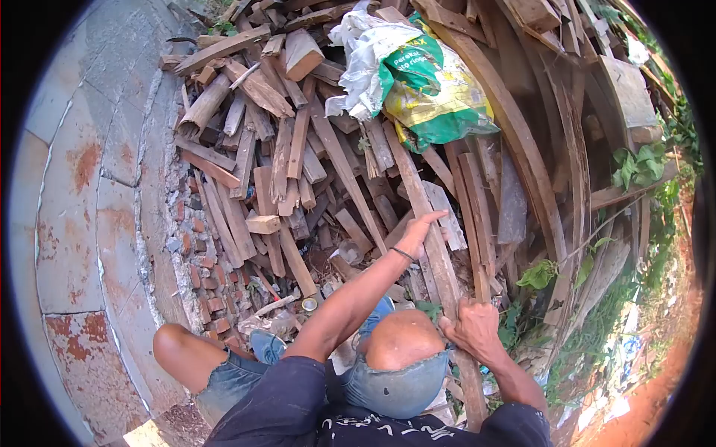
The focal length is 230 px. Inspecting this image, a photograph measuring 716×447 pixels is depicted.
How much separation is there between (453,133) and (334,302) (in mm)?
465

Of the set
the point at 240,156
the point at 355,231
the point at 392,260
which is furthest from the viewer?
the point at 355,231

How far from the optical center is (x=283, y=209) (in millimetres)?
789

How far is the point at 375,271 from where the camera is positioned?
1.278ft

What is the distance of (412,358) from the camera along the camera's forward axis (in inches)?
7.75

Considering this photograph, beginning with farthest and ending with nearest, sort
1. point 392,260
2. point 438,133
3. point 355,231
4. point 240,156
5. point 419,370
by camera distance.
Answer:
point 355,231 → point 240,156 → point 438,133 → point 392,260 → point 419,370

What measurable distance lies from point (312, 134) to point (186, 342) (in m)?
0.798

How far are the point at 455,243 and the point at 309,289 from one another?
0.558 metres

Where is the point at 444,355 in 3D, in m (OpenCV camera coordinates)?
(0.089, 0.134, 0.206)

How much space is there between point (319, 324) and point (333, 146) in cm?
62.7

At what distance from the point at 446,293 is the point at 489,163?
1.455 feet

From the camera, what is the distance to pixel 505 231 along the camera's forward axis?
58.9 cm

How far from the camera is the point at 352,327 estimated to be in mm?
343

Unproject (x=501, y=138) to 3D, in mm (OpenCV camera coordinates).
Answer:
(412, -269, 545)

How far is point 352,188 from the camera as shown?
2.546 feet

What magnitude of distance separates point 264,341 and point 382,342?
1.692 feet

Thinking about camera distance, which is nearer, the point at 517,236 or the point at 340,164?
the point at 517,236

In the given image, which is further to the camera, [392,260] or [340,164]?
[340,164]

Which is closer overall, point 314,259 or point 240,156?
point 240,156

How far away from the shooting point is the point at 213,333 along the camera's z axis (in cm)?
54.1

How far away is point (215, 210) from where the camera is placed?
2.509 ft

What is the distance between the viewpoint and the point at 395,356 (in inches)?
7.88

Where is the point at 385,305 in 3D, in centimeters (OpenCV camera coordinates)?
(6.4, 20.3, 59.4)
